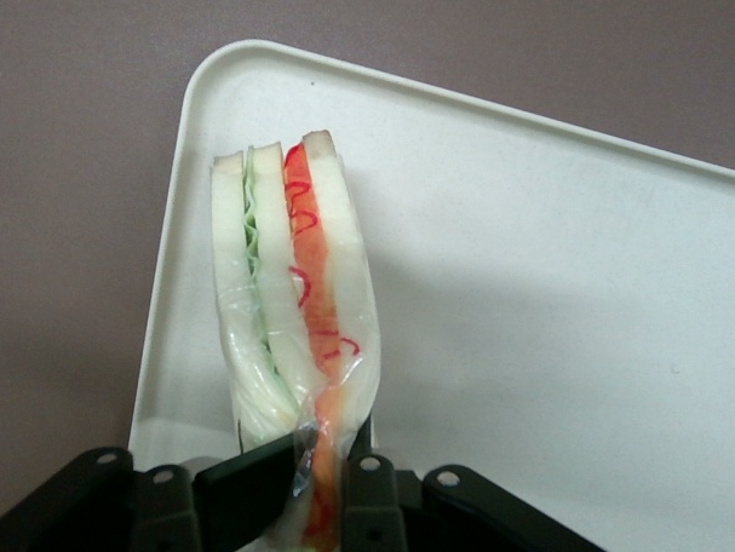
Question: Please determine how far apart the point at (38, 88) and the sandwich at (292, 321) are. Report lengths in mm.
Answer: 188 millimetres

Question: Find the distance between the point at (480, 440) and the camera. Report lengths in mm.
Answer: 261 millimetres

Question: Can the camera see the tray right now? Return a boolean.
Answer: true

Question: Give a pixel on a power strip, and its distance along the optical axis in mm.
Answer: not in this picture

